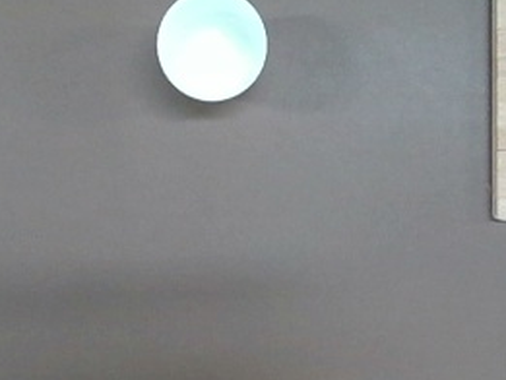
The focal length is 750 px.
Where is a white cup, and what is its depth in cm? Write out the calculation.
Position in the image: (212, 35)
Edge pixels: (158, 45), (266, 45)
Span in the image = 266 - 158 = 108 px
True span ≈ 7.8 cm
Distance = focal length × true span / span in the image = 750 × 7.8 / 108 = 54.2 cm
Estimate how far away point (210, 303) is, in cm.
62.6
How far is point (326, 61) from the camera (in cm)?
59.7
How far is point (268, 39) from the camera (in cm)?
59.6
